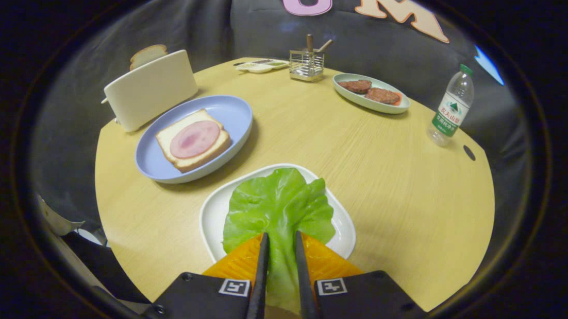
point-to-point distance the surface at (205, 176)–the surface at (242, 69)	474 millimeters.
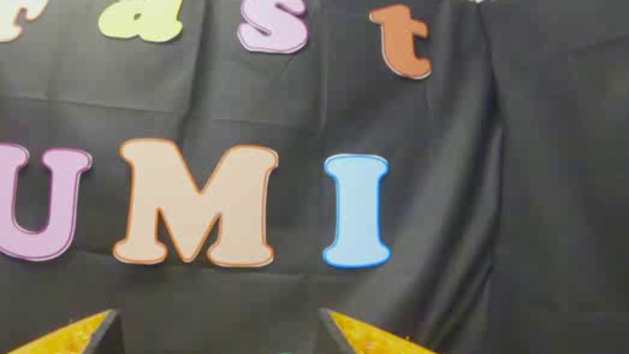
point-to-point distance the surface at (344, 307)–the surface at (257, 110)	579 millimeters.
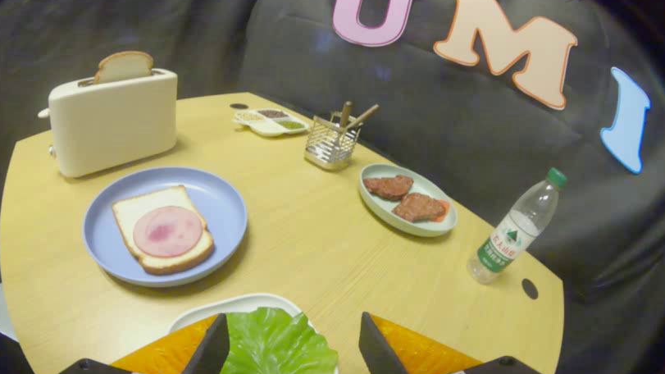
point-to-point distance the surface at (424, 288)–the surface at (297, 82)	809 millimeters.
